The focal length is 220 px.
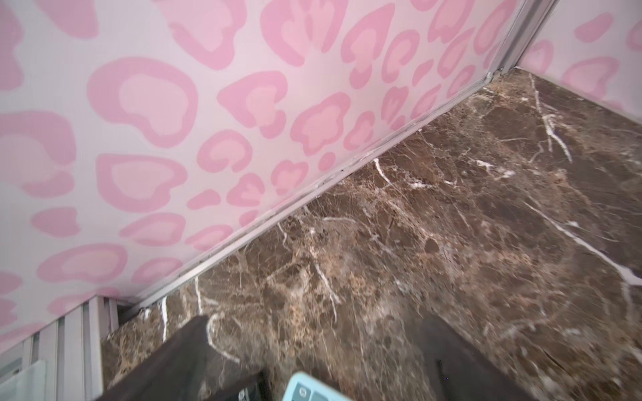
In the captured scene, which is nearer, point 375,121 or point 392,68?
point 392,68

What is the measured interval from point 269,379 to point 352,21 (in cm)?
35.2

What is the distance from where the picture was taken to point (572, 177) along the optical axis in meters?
0.277

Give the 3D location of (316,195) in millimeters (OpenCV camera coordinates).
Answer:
(5, -5, 320)

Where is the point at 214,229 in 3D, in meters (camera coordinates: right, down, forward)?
(-0.141, 0.039, 0.320)

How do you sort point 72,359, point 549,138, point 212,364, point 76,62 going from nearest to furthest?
point 76,62
point 212,364
point 72,359
point 549,138

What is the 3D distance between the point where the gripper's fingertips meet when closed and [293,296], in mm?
168

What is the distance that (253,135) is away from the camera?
0.269m

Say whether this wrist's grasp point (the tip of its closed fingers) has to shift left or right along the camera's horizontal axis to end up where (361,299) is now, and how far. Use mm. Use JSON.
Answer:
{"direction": "right", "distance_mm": 52}

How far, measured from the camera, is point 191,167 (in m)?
0.253

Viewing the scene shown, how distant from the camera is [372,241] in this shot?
273 mm

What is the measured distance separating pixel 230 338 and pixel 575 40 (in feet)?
1.969

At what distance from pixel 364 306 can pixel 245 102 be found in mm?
239

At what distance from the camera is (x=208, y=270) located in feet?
0.942

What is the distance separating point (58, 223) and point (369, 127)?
39.3cm

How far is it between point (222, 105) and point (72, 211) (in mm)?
172

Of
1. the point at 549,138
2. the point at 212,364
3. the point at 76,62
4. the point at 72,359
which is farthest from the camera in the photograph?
the point at 549,138

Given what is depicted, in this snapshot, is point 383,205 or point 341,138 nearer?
point 383,205

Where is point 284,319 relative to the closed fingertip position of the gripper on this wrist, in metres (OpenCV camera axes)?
(-0.031, 0.071, 0.148)

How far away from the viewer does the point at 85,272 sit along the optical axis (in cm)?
26.6

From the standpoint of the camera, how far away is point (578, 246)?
0.783 ft

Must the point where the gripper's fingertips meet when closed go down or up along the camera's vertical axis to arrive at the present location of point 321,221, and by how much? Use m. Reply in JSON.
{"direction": "up", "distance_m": 0.024}

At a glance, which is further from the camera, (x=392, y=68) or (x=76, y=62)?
(x=392, y=68)

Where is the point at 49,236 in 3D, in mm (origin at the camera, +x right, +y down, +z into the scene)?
(-259, 33, 220)

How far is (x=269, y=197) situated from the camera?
343 mm

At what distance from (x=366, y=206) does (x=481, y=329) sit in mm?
165

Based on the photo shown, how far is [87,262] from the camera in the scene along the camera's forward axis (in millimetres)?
260
